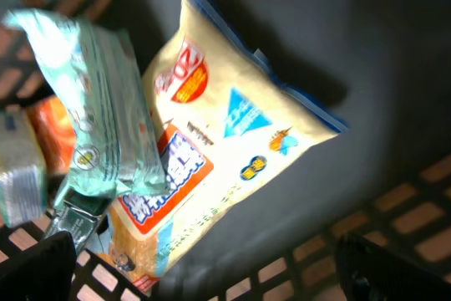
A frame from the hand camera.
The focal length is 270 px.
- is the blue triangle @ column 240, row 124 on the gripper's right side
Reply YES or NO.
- YES.
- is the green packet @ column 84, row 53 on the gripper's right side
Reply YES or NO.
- NO.
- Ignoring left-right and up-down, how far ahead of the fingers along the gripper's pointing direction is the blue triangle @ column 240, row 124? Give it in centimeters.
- 8.9 cm along the approach axis.
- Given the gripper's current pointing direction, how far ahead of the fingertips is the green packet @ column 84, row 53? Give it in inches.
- Around 3.0 in to go.
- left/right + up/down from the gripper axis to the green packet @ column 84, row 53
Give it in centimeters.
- Shift 6.0 cm to the left and 5.6 cm up.
